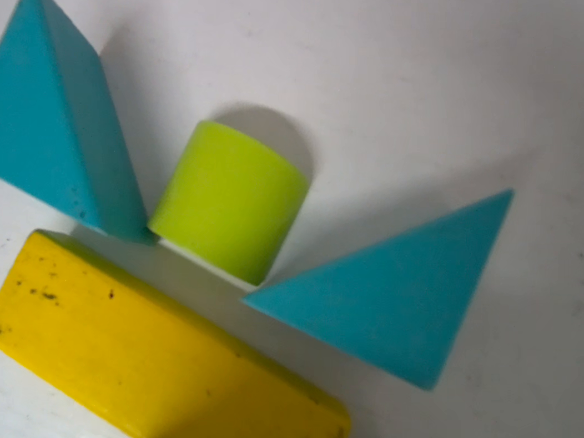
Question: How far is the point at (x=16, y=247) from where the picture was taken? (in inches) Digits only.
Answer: 4.0

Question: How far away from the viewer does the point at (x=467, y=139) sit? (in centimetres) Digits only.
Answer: 10.7

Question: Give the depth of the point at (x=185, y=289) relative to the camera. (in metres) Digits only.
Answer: 0.102

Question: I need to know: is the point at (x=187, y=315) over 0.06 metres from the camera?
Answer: yep

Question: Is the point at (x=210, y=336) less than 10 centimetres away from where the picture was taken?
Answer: yep

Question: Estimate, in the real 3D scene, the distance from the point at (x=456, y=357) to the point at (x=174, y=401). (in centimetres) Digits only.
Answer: 7.3

